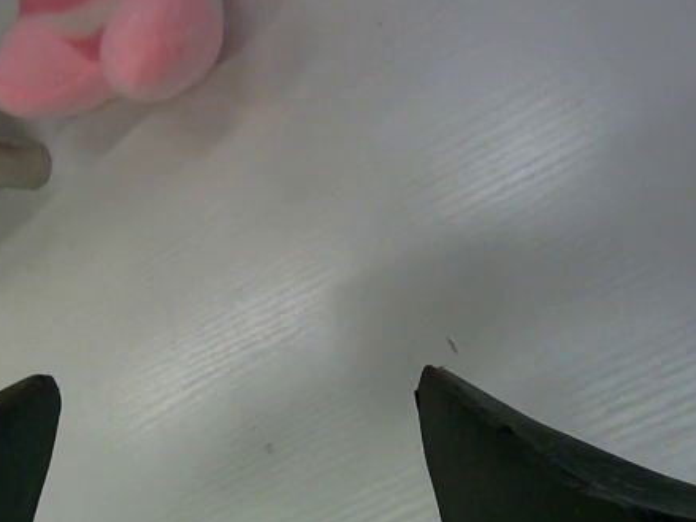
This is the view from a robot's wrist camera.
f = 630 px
Q: how far r the fingers from the pink-striped toy at (x=119, y=3)
Roughly is fine.
A: approximately 0.14 m
